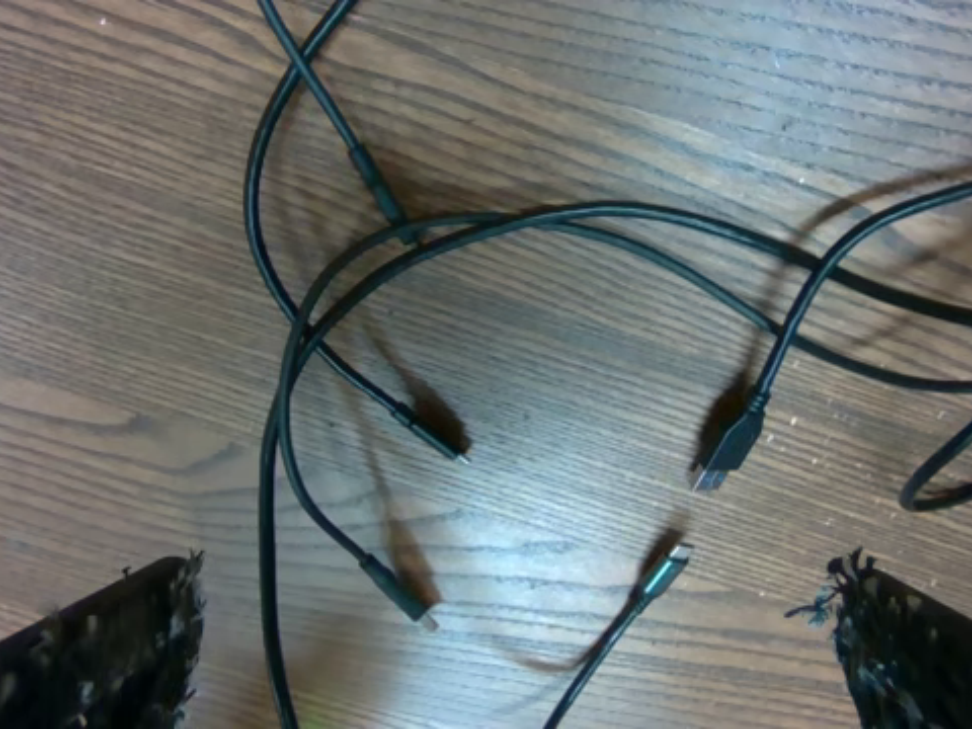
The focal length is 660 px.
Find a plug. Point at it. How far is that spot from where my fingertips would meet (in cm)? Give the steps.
Where the fingertips would meet: at (520, 598), depth ≈ 9.5 cm
Plug: at (723, 454), depth ≈ 24.5 cm
Ahead = object depth − fingertip depth = 24.5 − 9.5 = 15.0 cm
Right of the fingertips ≈ 7.4 cm
Down from the fingertips ≈ -0.1 cm
Total distance = √(ahead² + right² + down²) = √(15.0² + 7.4² + (-0.1)²) = 16.7 cm
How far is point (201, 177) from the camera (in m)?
0.228
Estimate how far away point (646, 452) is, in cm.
25.5
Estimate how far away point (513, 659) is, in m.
0.297
